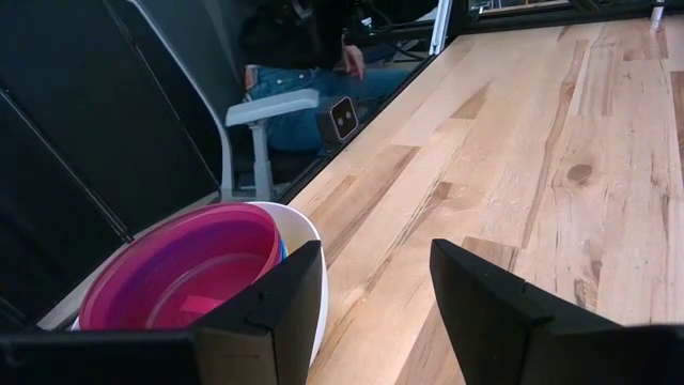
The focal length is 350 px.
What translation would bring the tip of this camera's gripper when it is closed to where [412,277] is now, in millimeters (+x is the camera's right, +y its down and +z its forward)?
(36, 42, 145)

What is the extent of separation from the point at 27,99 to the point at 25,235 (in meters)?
0.33

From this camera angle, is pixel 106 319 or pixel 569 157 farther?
pixel 569 157

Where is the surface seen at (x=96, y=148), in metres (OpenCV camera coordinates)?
(-0.662, -0.120, 0.908)

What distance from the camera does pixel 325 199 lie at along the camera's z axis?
35.9 cm

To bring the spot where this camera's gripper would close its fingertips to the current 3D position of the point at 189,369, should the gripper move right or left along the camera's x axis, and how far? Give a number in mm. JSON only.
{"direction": "left", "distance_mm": 27}

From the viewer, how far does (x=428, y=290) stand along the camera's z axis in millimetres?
243

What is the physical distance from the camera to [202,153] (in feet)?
3.67

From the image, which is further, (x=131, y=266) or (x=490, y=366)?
(x=131, y=266)

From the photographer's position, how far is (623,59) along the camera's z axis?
44.9cm

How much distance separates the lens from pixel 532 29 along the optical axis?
2.058 ft

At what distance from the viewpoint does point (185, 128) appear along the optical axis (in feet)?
3.50

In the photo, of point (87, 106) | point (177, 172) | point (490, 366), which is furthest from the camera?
point (177, 172)

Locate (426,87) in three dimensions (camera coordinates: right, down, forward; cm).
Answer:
(12.0, -16.3, 53.2)

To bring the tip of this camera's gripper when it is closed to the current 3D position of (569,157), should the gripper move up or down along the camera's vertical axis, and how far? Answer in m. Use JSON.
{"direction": "up", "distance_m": 0.052}

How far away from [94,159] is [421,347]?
1.01 m

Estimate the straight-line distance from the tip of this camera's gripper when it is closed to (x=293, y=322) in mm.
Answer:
46

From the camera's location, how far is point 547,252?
0.24m

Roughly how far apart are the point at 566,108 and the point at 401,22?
1.763 feet

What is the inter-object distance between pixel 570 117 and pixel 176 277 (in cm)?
41.0

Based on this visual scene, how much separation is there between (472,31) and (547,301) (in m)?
0.74

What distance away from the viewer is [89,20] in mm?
851

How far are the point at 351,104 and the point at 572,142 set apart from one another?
244mm

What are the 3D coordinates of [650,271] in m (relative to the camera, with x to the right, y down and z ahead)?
(0.188, 0.048, 0.215)

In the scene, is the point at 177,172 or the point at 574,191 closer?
the point at 574,191

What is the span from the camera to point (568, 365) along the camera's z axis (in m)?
0.05

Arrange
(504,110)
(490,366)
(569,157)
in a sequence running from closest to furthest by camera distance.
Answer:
(490,366) → (569,157) → (504,110)
